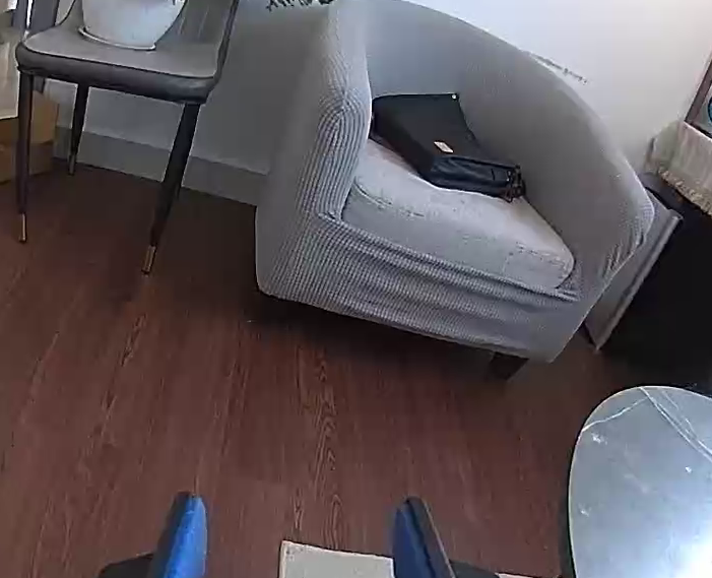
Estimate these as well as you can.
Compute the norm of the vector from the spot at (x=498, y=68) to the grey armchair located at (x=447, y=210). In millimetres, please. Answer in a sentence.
As the crow flies, the spot at (x=498, y=68) to the grey armchair located at (x=447, y=210) is 556 millimetres.
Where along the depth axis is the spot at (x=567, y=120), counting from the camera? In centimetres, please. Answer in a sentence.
From the lens, the spot at (x=567, y=120) is about 133.3 centimetres away.
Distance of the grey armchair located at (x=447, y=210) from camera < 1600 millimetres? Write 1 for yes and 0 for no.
1
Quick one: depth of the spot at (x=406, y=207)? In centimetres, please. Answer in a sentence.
Along the camera's viewing axis, the spot at (x=406, y=207) is 110.1 centimetres out.
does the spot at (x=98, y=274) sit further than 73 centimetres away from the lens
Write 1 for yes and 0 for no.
1
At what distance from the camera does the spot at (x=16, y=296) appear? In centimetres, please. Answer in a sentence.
Seen from the camera, the spot at (x=16, y=296) lies at a depth of 108.0 centimetres.
